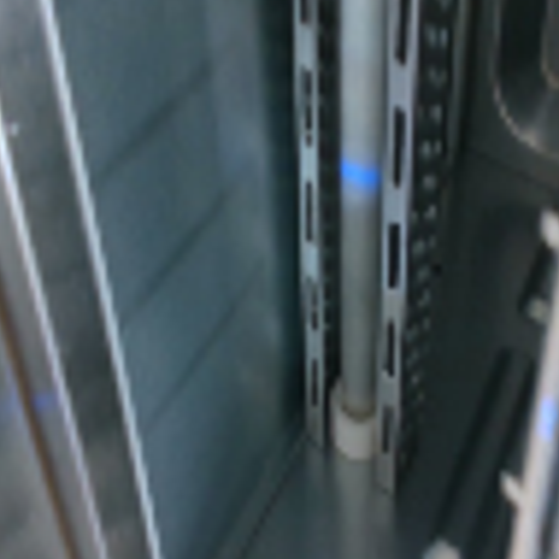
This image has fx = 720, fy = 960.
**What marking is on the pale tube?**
A bright blue band

**The spot at pixel 338,14 is how far from the camera? Answer in a sentence.**
The distance between the lens and the spot at pixel 338,14 is 6.5 in.

**what is distance of the smooth metallic inner wall near 185,279 to the camera
Answer in a sentence.**
The smooth metallic inner wall near 185,279 sits 6.2 in from the camera.

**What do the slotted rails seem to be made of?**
The slotted rails seem to be made of metal.

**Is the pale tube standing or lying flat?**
The pale tube is standing upright.

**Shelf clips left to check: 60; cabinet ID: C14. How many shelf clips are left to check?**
There are 60 shelf clips left to check.

